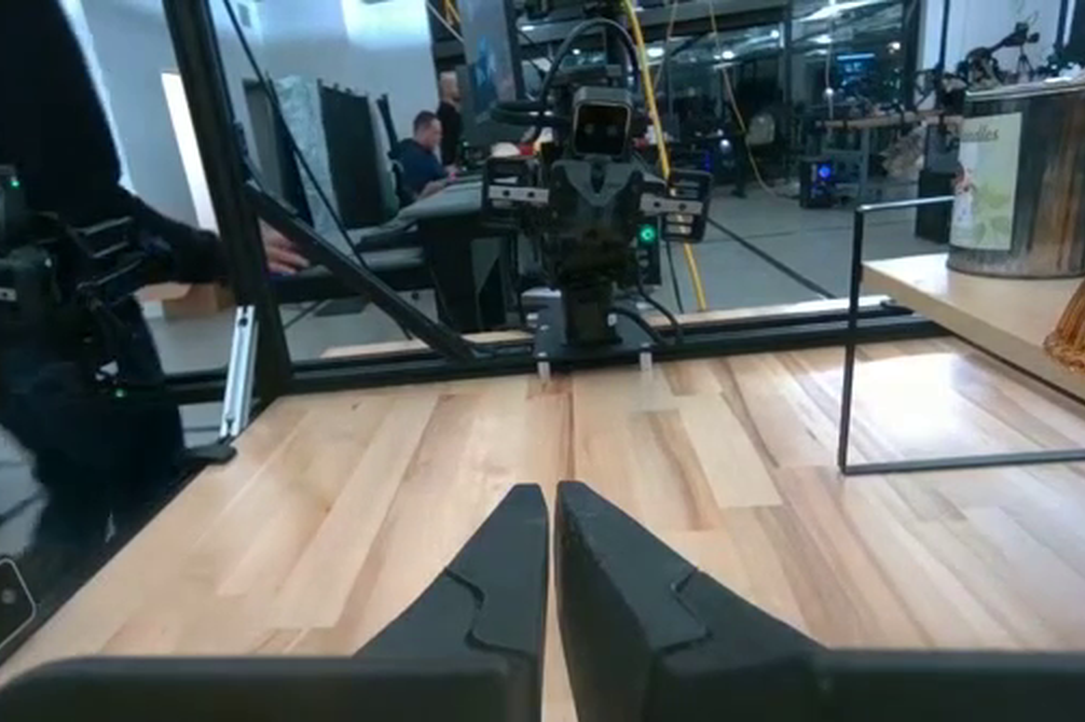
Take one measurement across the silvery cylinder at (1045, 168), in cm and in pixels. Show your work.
Actual size ≈ 9.0 cm
Edges: (1034, 275), (1054, 85)
Size in pixels = √((1054 − 1034)² + (275 − 85)²) = 191 px
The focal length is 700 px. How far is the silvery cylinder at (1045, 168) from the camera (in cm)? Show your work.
Distance = focal length × actual size ÷ size in pixels = 700 × 9.0 ÷ 191 = 33.0 cm
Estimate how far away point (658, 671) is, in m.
0.059
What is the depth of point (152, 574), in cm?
47.6
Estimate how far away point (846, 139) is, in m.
4.554
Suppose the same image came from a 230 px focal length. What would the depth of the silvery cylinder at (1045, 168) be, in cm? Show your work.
Distance = focal length × actual size ÷ size in pixels = 230 × 9.0 ÷ 191 = 10.8 cm
